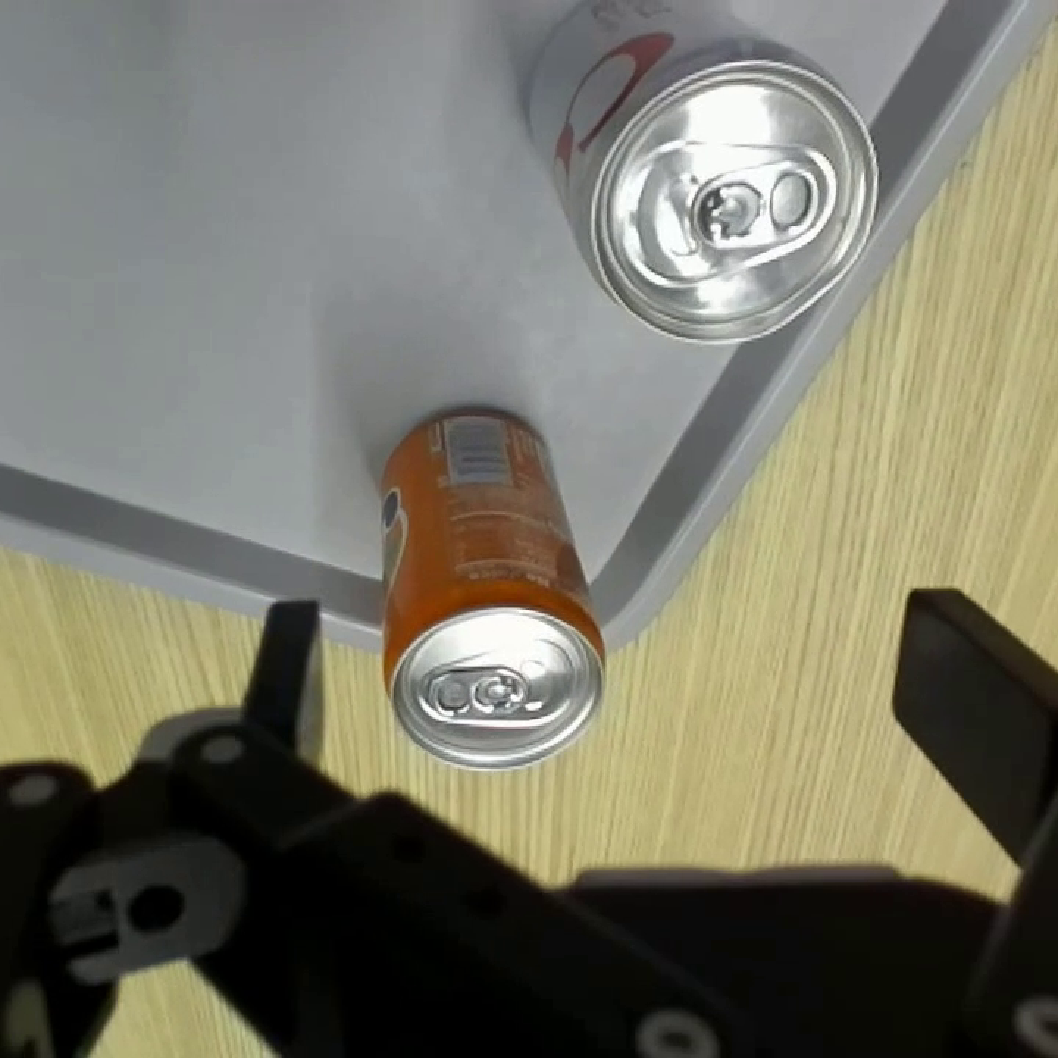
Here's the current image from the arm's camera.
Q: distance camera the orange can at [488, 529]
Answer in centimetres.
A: Depth: 28.4 centimetres.
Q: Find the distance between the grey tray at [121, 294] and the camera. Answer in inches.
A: It's roughly 12.6 inches from the lens.
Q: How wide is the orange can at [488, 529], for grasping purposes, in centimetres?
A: 5.3 centimetres
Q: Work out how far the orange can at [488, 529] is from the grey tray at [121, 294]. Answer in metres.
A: About 0.132 metres, straight-line.
